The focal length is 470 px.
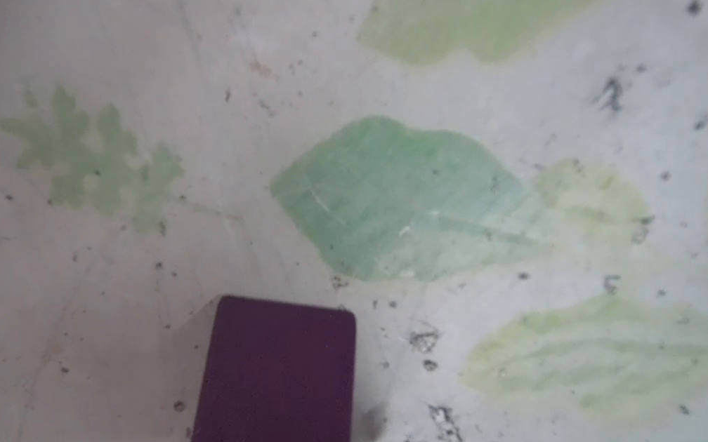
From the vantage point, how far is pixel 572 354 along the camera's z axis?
10.6 cm

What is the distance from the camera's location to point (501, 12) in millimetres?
86

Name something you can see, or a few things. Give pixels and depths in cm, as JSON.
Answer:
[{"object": "purple block", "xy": [269, 427], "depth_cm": 8.6}]

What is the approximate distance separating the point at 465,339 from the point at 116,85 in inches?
3.31

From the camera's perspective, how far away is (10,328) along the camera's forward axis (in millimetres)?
94

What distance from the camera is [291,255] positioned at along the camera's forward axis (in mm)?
95

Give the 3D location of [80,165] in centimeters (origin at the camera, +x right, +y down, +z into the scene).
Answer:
(-5.3, -1.0, 8.7)

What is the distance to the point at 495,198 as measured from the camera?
0.313 ft

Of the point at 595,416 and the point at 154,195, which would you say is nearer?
the point at 154,195

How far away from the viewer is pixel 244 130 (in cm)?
8.8

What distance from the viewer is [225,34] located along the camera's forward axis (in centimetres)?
8.3

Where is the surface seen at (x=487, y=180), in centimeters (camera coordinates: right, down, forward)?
(2.5, -0.7, 9.4)

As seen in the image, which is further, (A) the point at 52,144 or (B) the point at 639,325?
(B) the point at 639,325

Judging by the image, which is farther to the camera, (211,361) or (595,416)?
(595,416)

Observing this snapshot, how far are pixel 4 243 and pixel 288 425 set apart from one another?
67mm

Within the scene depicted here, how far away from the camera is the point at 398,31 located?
0.281ft

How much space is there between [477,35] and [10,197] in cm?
9.3

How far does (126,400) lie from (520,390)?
88 mm
